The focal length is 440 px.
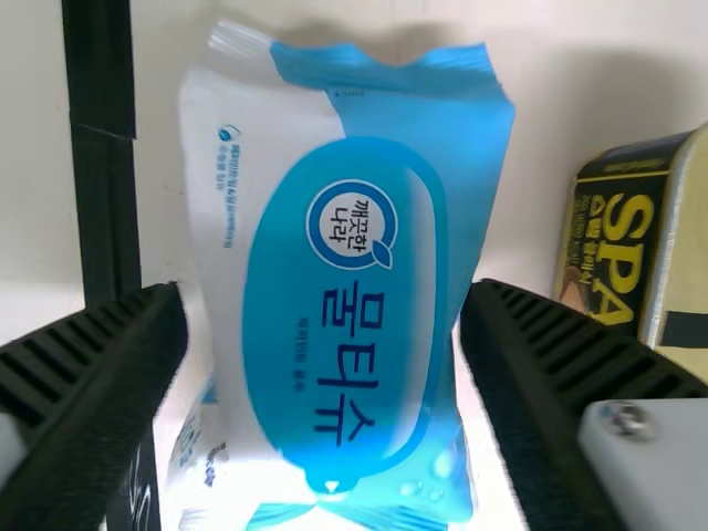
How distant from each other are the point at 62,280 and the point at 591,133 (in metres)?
0.194

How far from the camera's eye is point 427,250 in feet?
0.323

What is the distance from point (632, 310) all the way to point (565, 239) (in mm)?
41

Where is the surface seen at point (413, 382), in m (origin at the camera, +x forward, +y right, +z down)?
(0.104, 0.014, 0.028)

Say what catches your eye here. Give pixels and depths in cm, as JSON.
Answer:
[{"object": "yellow-and-black can", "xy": [620, 232], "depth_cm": 13.2}, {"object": "pack", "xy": [344, 256], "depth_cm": 9.9}]

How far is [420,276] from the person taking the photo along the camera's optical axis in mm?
101

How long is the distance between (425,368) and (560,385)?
0.035 meters

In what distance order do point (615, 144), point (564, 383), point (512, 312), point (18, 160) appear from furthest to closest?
1. point (615, 144)
2. point (18, 160)
3. point (512, 312)
4. point (564, 383)

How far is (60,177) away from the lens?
0.458ft

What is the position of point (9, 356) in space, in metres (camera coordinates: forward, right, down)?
(0.079, -0.064, 0.017)

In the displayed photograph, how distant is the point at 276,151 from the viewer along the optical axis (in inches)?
3.61

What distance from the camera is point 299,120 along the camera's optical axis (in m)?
0.092

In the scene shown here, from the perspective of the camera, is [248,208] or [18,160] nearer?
[248,208]

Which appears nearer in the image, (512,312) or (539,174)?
(512,312)

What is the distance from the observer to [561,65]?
15.5 cm

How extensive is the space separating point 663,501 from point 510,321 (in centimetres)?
4.5

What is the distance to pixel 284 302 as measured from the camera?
0.327 feet

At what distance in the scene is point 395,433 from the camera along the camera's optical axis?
10.5cm
